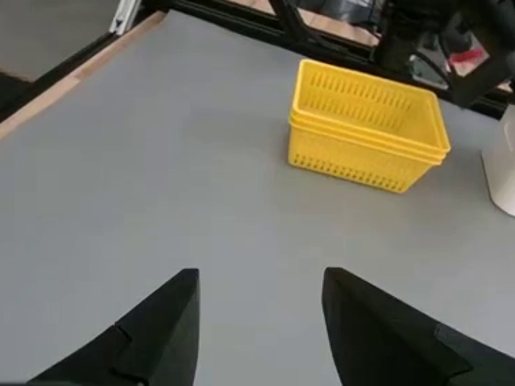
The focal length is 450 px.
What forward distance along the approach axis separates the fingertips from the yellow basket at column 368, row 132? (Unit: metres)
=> 0.313
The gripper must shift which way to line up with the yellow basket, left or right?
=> right
